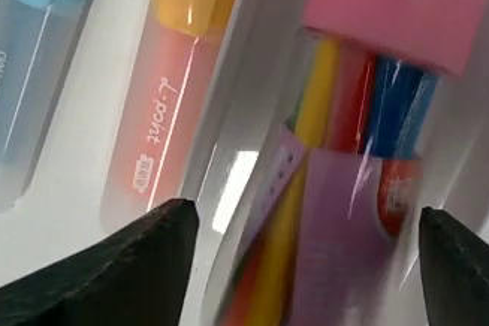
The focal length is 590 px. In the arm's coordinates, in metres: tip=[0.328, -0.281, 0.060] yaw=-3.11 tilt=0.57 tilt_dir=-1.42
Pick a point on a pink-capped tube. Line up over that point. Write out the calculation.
Pink-capped tube: pixel (350, 193)
Going straight down, the gripper lands at: (303, 219)
Offset right in the image ≈ 0.012 m
Offset up in the image ≈ 0.011 m
Image right, in the arm's axes = (cos(yaw), sin(yaw)) = (cos(-3.11), sin(-3.11)) = (-1.000, -0.032)
Image up, in the arm's axes = (-sin(yaw), cos(yaw)) = (0.032, -1.000)
Move = offset right × image right + offset up × image up = 0.012 × (-1.000, -0.032) + 0.011 × (0.032, -1.000) = (-0.012, -0.011) m
Target = tip + move = (0.328, -0.281) + (-0.012, -0.011) = (0.316, -0.292) m
Length of the move = √((-0.012)² + (-0.011)²) = 0.016 m
Lined up to begin with (within 0.02 m)? 0.016 < 0.02, so yes
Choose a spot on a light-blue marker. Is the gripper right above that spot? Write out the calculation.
Light-blue marker: pixel (30, 14)
Going straight down, the gripper lands at: (303, 219)
Offset right in the image ≈ -0.083 m
Offset up in the image ≈ 0.048 m
Image right, in the arm's axes = (cos(yaw), sin(yaw)) = (cos(-3.11), sin(-3.11)) = (-1.000, -0.032)
Image up, in the arm's axes = (-sin(yaw), cos(yaw)) = (0.032, -1.000)
Move = offset right × image right + offset up × image up = -0.083 × (-1.000, -0.032) + 0.048 × (0.032, -1.000) = (0.085, -0.045) m
Target = tip + move = (0.328, -0.281) + (0.085, -0.045) = (0.413, -0.326) m
Length of the move = √(0.085² + (-0.045)²) = 0.096 m
Lined up (within 0.02 m)? 0.096 ≥ 0.02, so no
